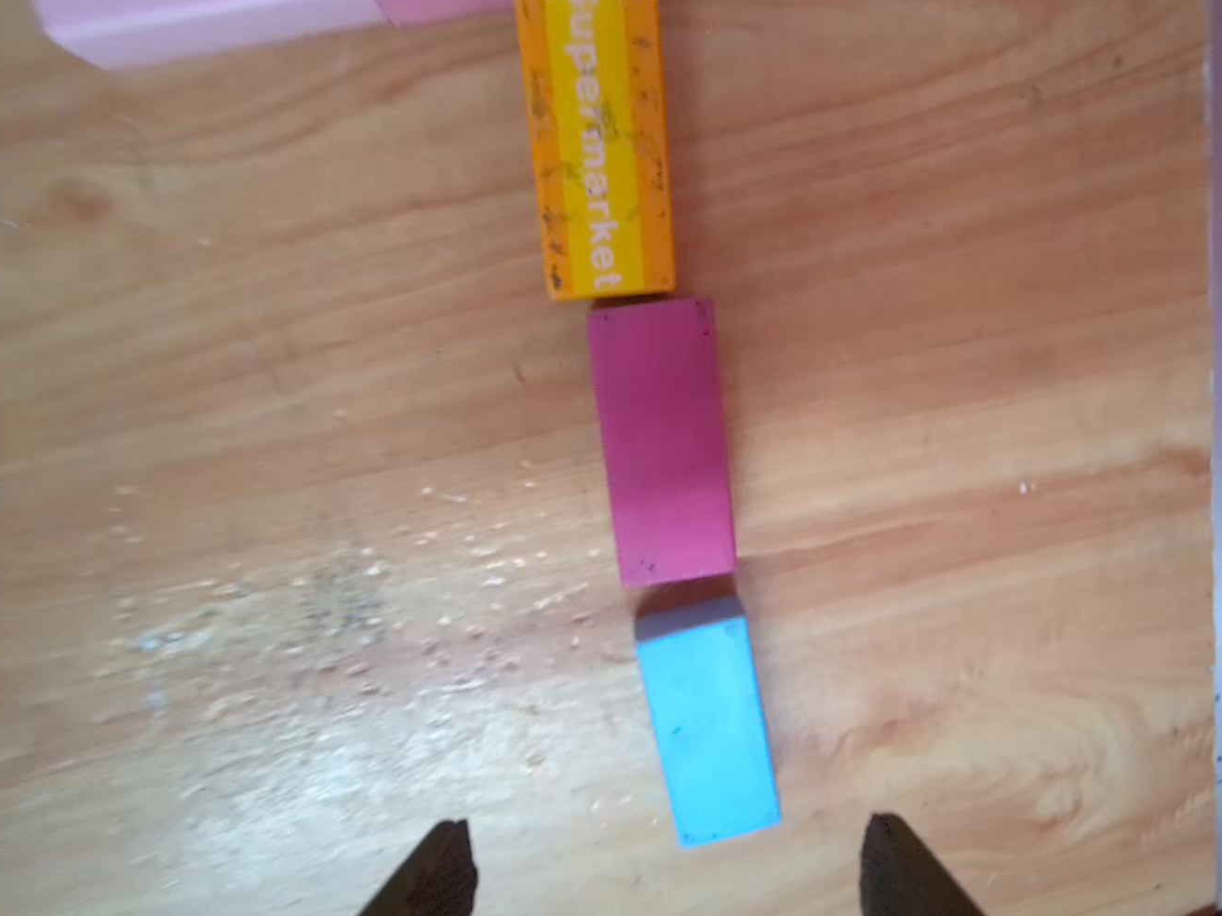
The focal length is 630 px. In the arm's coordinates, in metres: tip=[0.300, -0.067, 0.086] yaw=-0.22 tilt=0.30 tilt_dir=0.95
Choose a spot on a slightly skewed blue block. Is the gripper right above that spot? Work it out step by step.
Slightly skewed blue block: at (709, 730)
Going straight down, the gripper lands at: (647, 667)
Gap right in the image ≈ 0.016 m
Gap up in the image ≈ -0.017 m
Image right, in the arm's axes = (cos(yaw), sin(yaw)) = (cos(-0.22), sin(-0.22)) = (0.976, -0.218)
Image up, in the arm's axes = (-sin(yaw), cos(yaw)) = (0.218, 0.976)
Move = gap right * image right + gap up * image up = 0.016 * (0.976, -0.218) + (-0.017) * (0.218, 0.976) = (0.012, -0.020) m
New position = tip + move = (0.300, -0.067) + (0.012, -0.020) = (0.312, -0.087) m
Length of the move = sqrt(0.012^2 + (-0.020)^2) = 0.023 m
Lined up (within 0.02 m)? 0.023 >= 0.02, so no
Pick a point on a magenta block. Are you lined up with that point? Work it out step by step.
Magenta block: at (663, 441)
Going straight down, the gripper lands at: (647, 667)
Gap right in the image ≈ 0.004 m
Gap up in the image ≈ 0.053 m
Image right, in the arm's axes = (cos(yaw), sin(yaw)) = (cos(-0.22), sin(-0.22)) = (0.976, -0.218)
Image up, in the arm's axes = (-sin(yaw), cos(yaw)) = (0.218, 0.976)
Move = gap right * image right + gap up * image up = 0.004 * (0.976, -0.218) + 0.053 * (0.218, 0.976) = (0.015, 0.051) m
New position = tip + move = (0.300, -0.067) + (0.015, 0.051) = (0.315, -0.016) m
Length of the move = sqrt(0.015^2 + 0.051^2) = 0.053 m
Lined up (within 0.02 m)? 0.053 >= 0.02, so no
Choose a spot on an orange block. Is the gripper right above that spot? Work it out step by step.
Orange block: at (597, 136)
Going straight down, the gripper lands at: (647, 667)
Gap right in the image ≈ -0.011 m
Gap up in the image ≈ 0.112 m
Image right, in the arm's axes = (cos(yaw), sin(yaw)) = (cos(-0.22), sin(-0.22)) = (0.976, -0.218)
Image up, in the arm's axes = (-sin(yaw), cos(yaw)) = (0.218, 0.976)
Move = gap right * image right + gap up * image up = -0.011 * (0.976, -0.218) + 0.112 * (0.218, 0.976) = (0.014, 0.112) m
New position = tip + move = (0.300, -0.067) + (0.014, 0.112) = (0.314, 0.045) m
Length of the move = sqrt(0.014^2 + 0.112^2) = 0.113 m
Lined up (within 0.02 m)? 0.113 >= 0.02, so no
